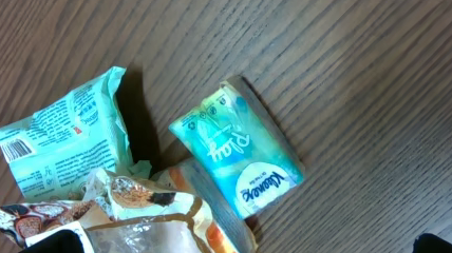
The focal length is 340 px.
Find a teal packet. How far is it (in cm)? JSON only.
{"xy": [227, 131], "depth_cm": 19.7}
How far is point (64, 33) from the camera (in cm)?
23.9
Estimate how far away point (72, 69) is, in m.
0.243
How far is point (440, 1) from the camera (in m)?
0.191
